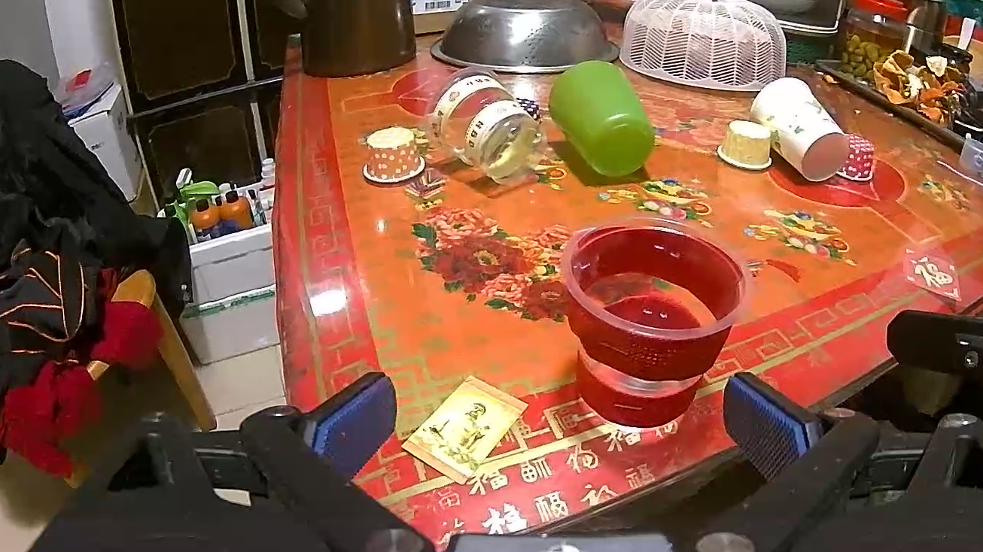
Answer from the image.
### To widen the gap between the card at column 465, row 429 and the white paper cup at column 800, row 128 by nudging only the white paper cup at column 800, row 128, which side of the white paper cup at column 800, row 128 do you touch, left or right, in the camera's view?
left

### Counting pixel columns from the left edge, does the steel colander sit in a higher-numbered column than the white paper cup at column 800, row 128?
no

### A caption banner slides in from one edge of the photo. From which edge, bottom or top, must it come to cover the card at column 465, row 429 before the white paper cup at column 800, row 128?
bottom

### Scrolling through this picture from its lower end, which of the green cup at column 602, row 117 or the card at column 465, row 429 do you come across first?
the card

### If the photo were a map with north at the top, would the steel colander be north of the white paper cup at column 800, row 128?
yes

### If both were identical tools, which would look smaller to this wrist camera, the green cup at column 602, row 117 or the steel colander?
the steel colander

